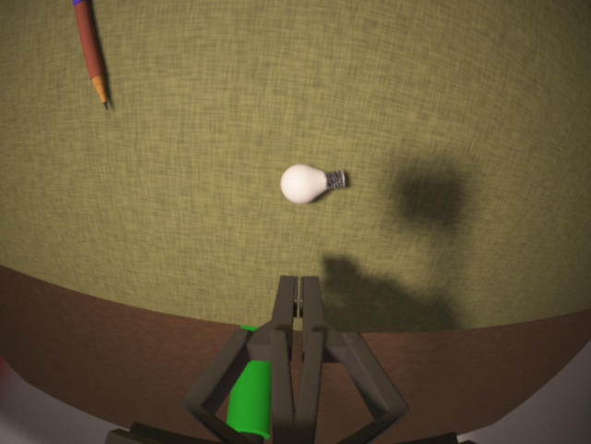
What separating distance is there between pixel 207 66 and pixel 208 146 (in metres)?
0.053

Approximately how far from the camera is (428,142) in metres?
0.169

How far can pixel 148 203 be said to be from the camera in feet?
0.628

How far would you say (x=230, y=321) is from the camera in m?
0.259

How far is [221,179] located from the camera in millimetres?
183

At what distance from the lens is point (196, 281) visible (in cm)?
23.1

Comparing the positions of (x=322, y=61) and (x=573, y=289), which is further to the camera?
(x=573, y=289)

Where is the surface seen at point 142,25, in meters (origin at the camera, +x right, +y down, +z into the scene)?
(-0.097, -0.125, 0.126)

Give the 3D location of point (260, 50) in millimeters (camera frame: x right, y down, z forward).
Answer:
(-20, -101, 141)

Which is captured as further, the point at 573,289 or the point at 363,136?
the point at 573,289

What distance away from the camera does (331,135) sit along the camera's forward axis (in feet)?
0.553

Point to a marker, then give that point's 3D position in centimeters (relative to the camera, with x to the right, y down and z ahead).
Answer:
(90, 47), at (-13.4, -11.4, 12.0)

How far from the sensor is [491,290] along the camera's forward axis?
0.814 feet

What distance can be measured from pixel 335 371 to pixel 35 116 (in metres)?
1.817

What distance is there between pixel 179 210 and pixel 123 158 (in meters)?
0.059

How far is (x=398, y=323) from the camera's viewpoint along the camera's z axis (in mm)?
265

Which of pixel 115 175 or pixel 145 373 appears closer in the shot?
pixel 115 175

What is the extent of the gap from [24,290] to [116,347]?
0.861m

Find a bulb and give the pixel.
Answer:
(308,182)
